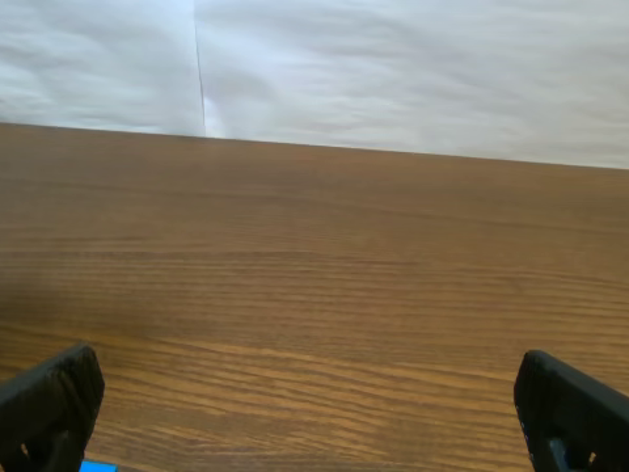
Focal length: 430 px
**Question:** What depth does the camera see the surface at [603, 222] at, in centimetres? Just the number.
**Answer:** 48.3

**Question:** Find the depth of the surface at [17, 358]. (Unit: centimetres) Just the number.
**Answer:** 29.4

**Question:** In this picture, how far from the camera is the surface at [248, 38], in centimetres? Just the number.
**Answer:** 56.0

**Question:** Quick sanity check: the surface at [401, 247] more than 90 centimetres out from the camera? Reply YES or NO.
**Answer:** NO

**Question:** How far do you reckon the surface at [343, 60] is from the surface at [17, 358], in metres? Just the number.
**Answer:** 0.482

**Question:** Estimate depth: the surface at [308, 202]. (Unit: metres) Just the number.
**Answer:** 0.494

